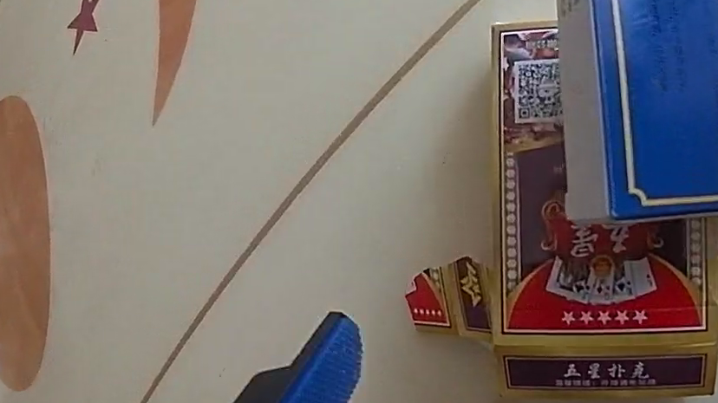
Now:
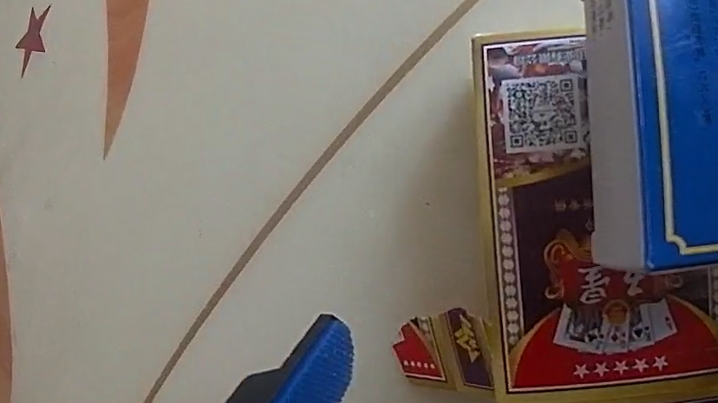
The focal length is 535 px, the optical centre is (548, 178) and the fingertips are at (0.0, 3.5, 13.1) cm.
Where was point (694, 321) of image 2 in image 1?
[672, 280]
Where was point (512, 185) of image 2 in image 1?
[518, 149]
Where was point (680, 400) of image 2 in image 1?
[658, 354]
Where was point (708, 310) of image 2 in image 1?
[685, 271]
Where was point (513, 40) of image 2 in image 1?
[527, 28]
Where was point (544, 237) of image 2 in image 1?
[543, 196]
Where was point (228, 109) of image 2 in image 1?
[270, 83]
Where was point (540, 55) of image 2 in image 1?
[549, 41]
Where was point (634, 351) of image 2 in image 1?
[616, 303]
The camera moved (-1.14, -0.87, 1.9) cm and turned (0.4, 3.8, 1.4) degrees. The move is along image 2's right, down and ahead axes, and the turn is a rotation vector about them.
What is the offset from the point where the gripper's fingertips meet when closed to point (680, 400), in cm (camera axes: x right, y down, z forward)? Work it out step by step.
In image 1: (658, 354)
Lens distortion: too large to triangulate
Depth: about 11.7 cm
Right of the camera: about 3.1 cm
Down from the camera: about 5.3 cm
From the fingertips = (right, down, depth) - fingertips = (3.1, 5.3, 11.7) - (0.0, 3.5, 13.1) = (3.1, 1.8, -1.4) cm
Would closing now pinch that exact spot? maybe
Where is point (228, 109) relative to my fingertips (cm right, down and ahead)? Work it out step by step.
In image 1: (270, 83)
Lens distortion: too large to triangulate
Depth: about 15.4 cm
Right of the camera: about -10.7 cm
Down from the camera: about -2.3 cm
From the fingertips = (right, down, depth) - fingertips = (-10.7, -2.3, 15.4) - (0.0, 3.5, 13.1) = (-10.7, -5.8, 2.3) cm
Would closing now pinch that exact spot? no
